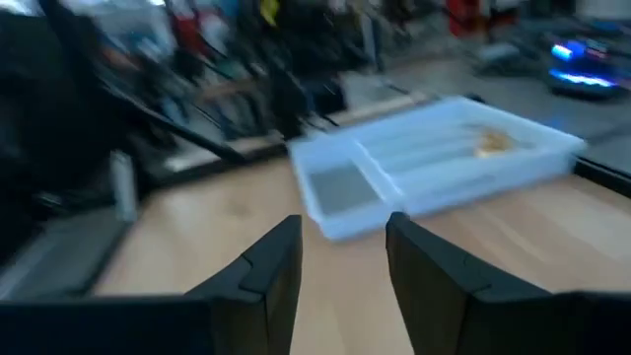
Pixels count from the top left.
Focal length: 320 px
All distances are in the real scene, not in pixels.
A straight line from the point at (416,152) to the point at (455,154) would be sixty-one millimetres long.
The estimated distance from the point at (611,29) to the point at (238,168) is three thousand one hundred sixty-nine millimetres.
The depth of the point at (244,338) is forty-five millimetres.
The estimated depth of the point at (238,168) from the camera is seven hundred fifty-seven millimetres.
